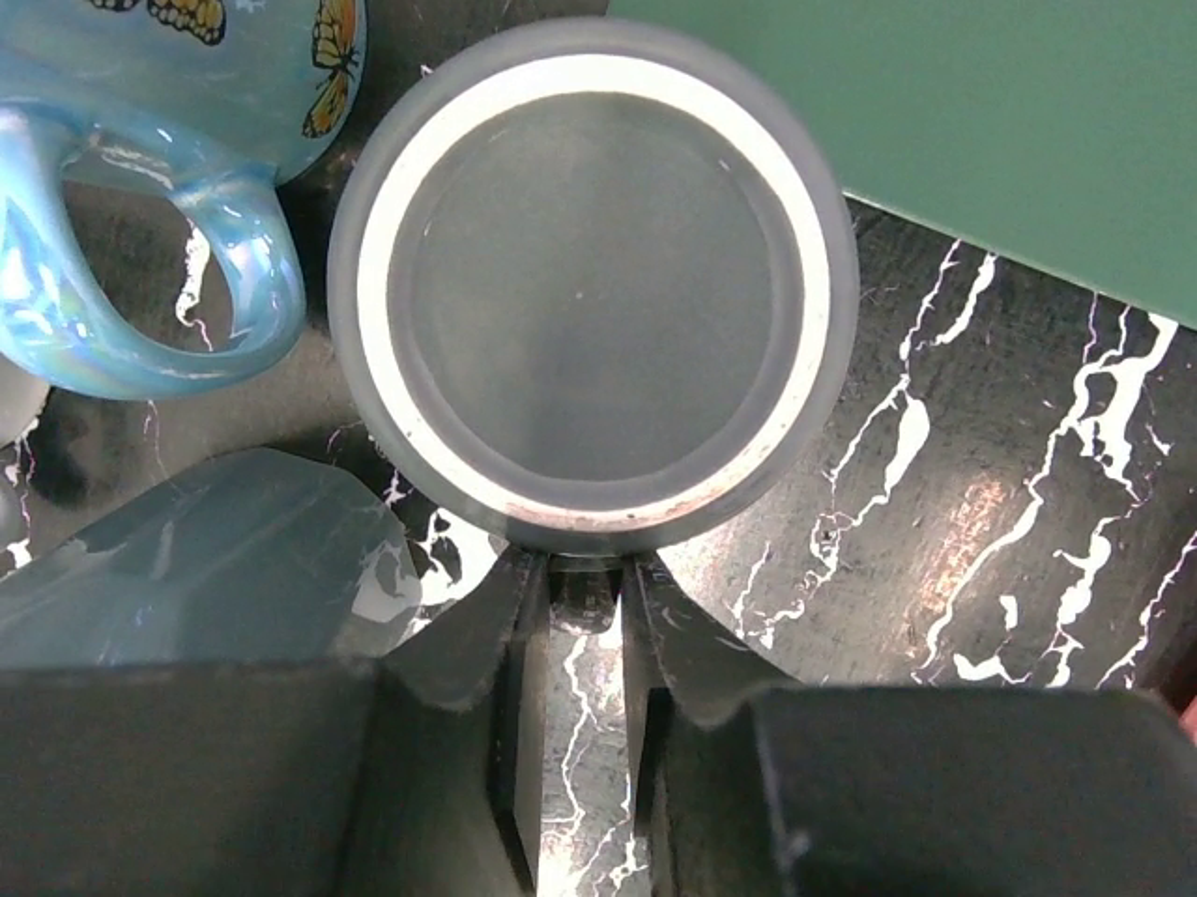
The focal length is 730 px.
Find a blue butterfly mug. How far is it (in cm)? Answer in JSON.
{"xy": [169, 169], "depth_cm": 14.7}
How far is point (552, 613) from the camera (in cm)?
14.1
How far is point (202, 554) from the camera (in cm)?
14.1
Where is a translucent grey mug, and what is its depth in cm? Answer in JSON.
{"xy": [189, 559], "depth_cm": 13.8}
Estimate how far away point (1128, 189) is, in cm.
18.6
